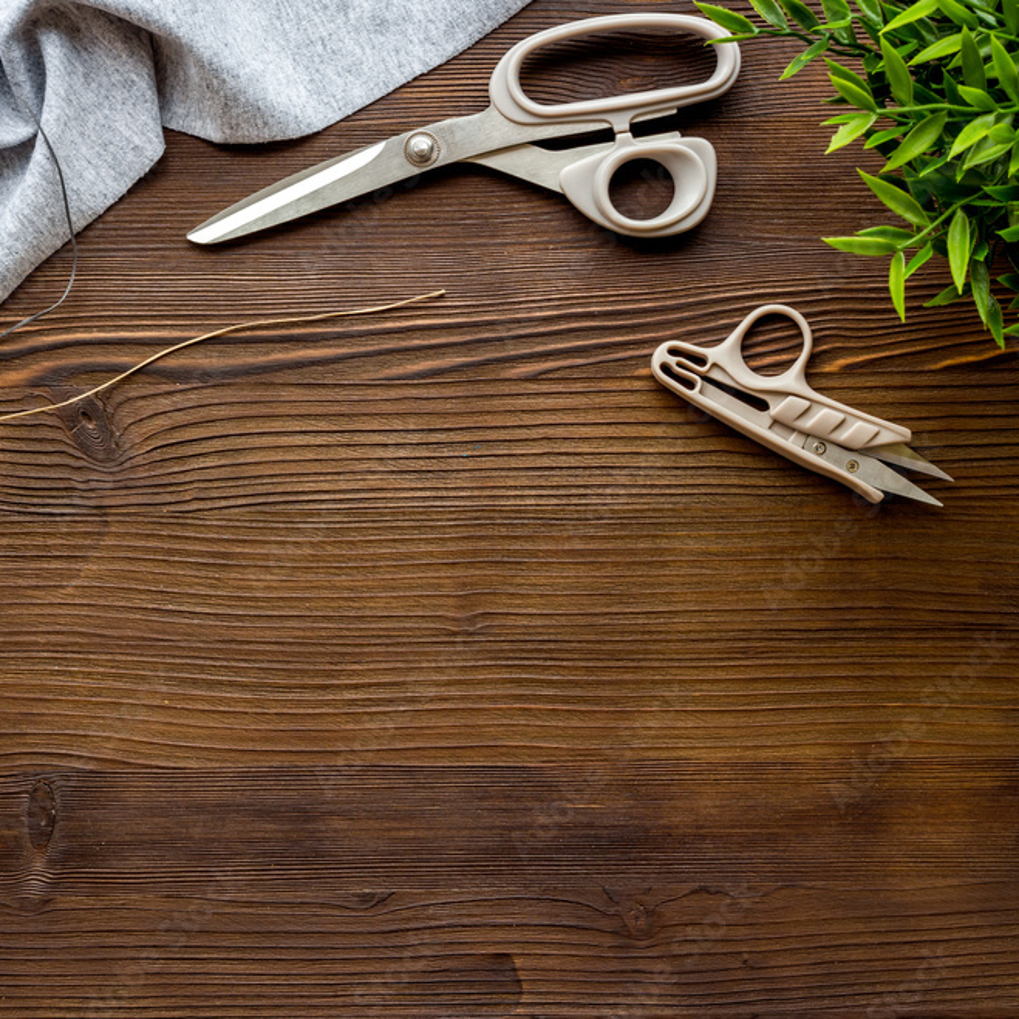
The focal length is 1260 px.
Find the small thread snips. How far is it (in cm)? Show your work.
Location: (794, 415)
Edge pixels: (664, 344), (939, 501)
Size in the image = √((939 - 664)² + (501 - 344)²) = 317 px
True size ≈ 12.1 cm
Distance from the camera = focal length × true size / size in the image = 1260 × 12.1 / 317 = 48.1 cm
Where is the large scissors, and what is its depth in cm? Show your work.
Location: (523, 156)
Edge pixels: (189, 235), (732, 82)
Size in the image = √((732 - 189)² + (235 - 82)²) = 564 px
True size ≈ 21.6 cm
Distance from the camera = focal length × true size / size in the image = 1260 × 21.6 / 564 = 48.3 cm
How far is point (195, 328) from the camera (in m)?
0.49
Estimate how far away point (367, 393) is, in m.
0.49
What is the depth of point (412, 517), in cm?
49.0
